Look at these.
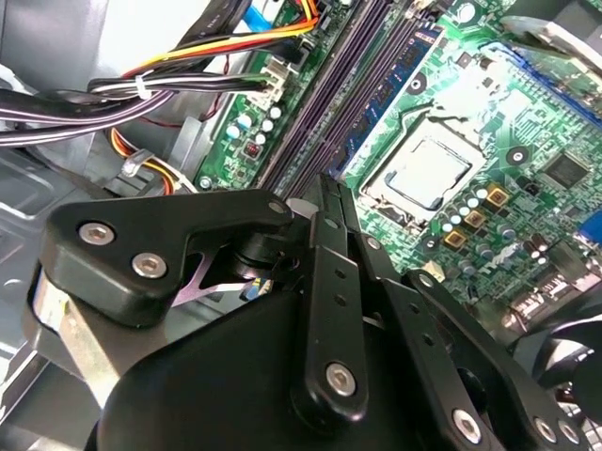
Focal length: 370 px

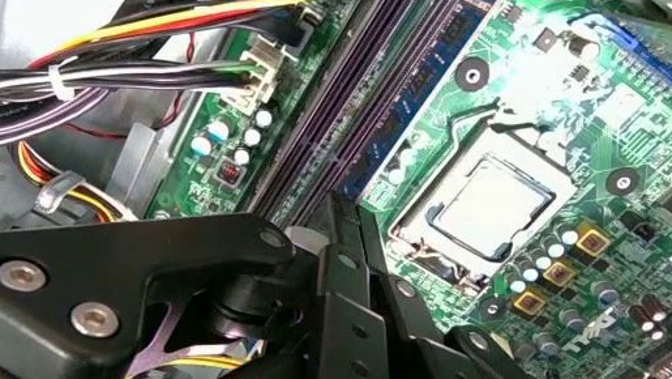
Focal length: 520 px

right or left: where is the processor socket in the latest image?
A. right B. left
A
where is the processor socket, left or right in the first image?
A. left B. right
B
